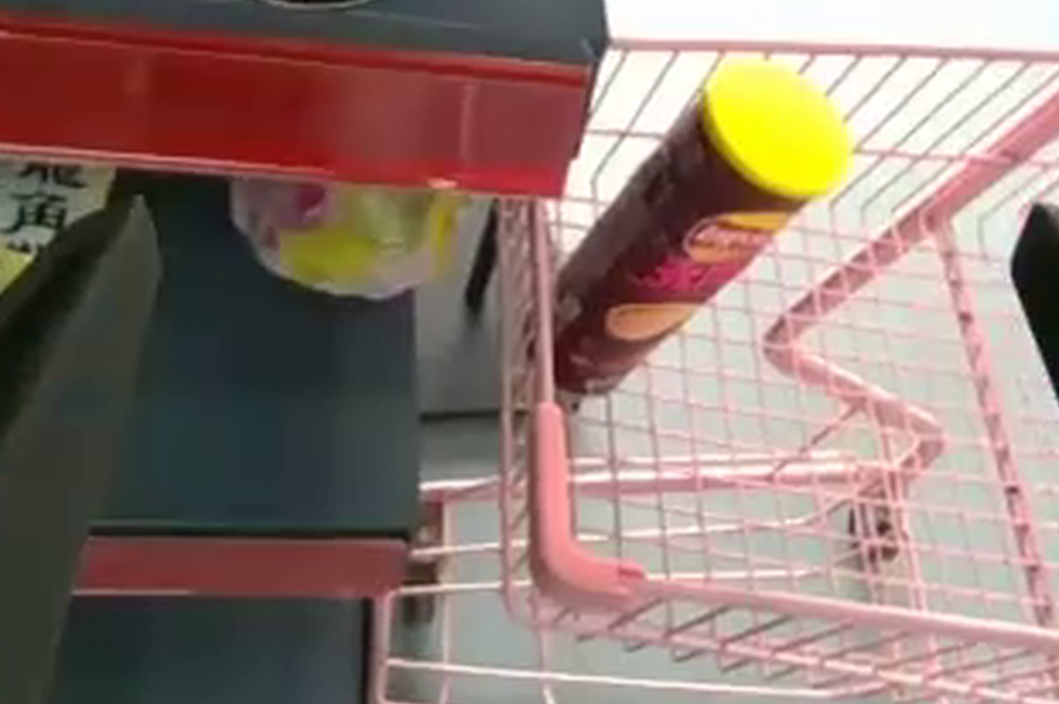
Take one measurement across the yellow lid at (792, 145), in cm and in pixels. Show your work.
True span ≈ 6.5 cm
Endpoints: (718, 71), (834, 187)
Span in pixels = √((834 - 718)² + (187 - 71)²) = 164 px
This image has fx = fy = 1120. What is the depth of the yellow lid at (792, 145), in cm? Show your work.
Depth = focal length × true span / span in pixels = 1120 × 6.5 / 164 = 44.4 cm
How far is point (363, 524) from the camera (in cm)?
63.3
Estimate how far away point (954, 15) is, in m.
1.955
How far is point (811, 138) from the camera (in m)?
0.444
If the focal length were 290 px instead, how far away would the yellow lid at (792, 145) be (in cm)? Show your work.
Depth = focal length × true span / span in pixels = 290 × 6.5 / 164 = 11.5 cm
